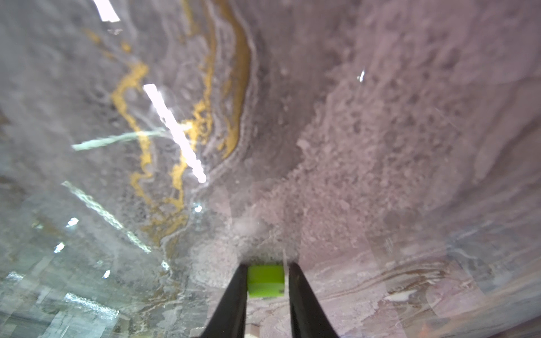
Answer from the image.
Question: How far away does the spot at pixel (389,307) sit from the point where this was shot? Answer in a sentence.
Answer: The spot at pixel (389,307) has a depth from the camera of 5.6in.

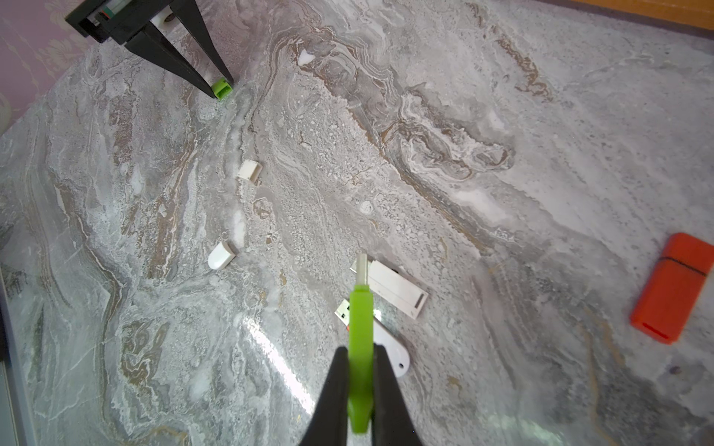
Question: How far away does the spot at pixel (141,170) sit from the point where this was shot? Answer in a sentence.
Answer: The spot at pixel (141,170) has a depth from the camera of 10.8in.

